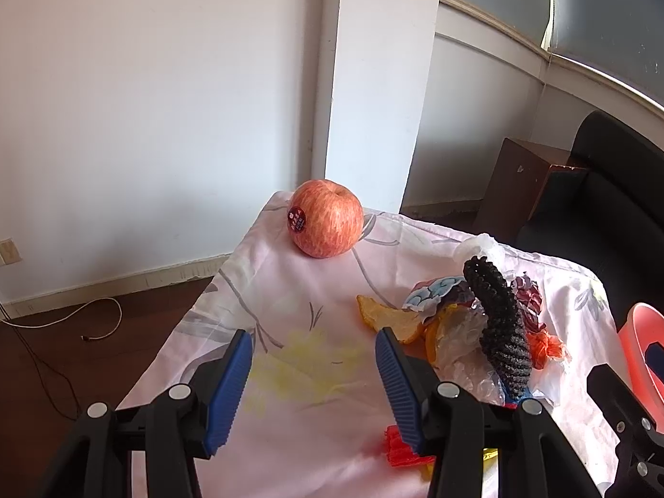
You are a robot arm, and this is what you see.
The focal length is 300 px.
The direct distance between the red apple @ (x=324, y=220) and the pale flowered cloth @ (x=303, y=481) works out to 223 millimetres.
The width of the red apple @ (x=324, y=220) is 79 millimetres.
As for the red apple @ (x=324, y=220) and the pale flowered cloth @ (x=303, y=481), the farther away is the red apple.
